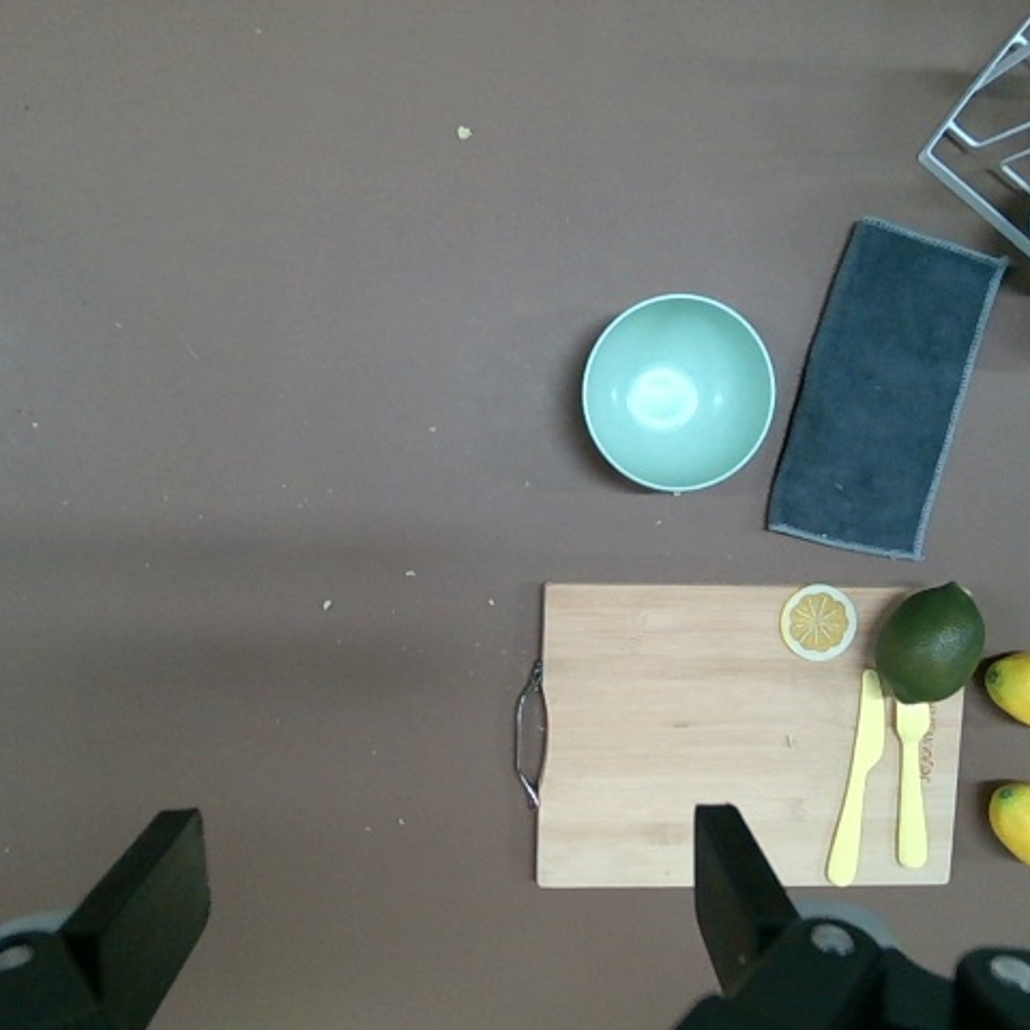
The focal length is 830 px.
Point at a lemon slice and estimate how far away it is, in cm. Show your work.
Position in the image: (818, 621)
Endpoints: (791, 596), (844, 649)
Size in the image = sqrt((844 - 791)^2 + (649 - 596)^2) = 75 px
True size ≈ 5.9 cm
Distance from the camera = focal length * true size / size in the image = 830 * 5.9 / 75 = 65.3 cm
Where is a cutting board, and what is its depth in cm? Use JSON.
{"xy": [681, 707], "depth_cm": 62.8}
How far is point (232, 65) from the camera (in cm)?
58.2
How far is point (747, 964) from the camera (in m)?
0.115
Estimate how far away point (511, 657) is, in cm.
63.0
